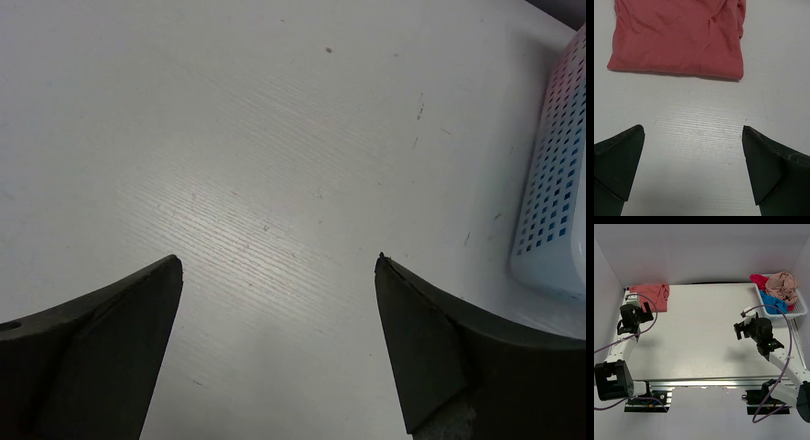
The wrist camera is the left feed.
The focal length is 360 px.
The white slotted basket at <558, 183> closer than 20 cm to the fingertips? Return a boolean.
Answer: False
